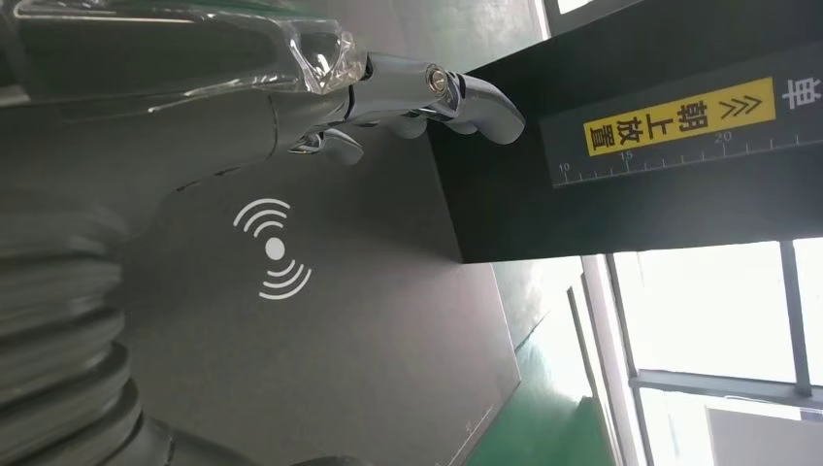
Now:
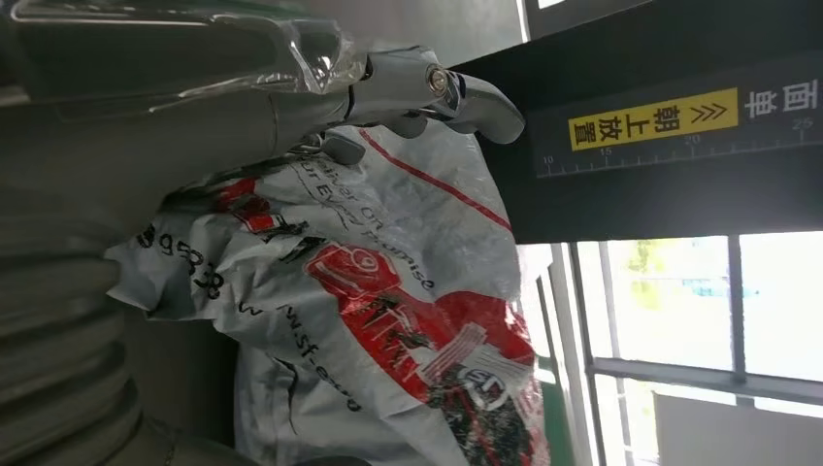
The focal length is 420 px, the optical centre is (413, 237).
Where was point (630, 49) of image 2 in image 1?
[646, 43]
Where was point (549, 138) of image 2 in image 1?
[564, 144]
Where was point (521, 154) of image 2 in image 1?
[536, 163]
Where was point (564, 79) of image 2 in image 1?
[576, 80]
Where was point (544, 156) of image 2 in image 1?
[560, 164]
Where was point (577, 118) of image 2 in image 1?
[593, 122]
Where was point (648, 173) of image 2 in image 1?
[675, 176]
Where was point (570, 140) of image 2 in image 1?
[586, 145]
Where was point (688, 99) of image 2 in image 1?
[716, 93]
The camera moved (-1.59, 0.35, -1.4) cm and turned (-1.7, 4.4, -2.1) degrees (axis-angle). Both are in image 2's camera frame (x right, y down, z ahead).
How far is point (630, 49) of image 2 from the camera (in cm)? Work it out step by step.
In image 1: (646, 43)
Lens distortion: small
Without the rotation = (646, 43) rotated by (1.7, -4.4, 2.1) degrees = (615, 44)
Shift in x = 615 - 630 = -15 px
Pixels from centre = 615 - 413 = 202 px
Depth = (focal length · move right - pixels from centre · move ahead) / shift = (420 · (-1.59) - 202 · (-1.4)) / (-15) = (-667.8 - (-282.8)) / (-15) = -385 / (-15) = 25.7 cm
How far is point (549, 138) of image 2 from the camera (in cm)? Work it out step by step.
In image 1: (564, 144)
Lens distortion: small
Without the rotation = (564, 144) rotated by (1.7, -4.4, 2.1) degrees = (533, 138)
Shift in x = 533 - 549 = -16 px
Pixels from centre = 533 - 413 = 120 px
Depth = (focal length · move right - pixels from centre · move ahead) / shift = (420 · (-1.59) - 120 · (-1.4)) / (-16) = (-667.8 - (-168)) / (-16) = -499.8 / (-16) = 31.2 cm
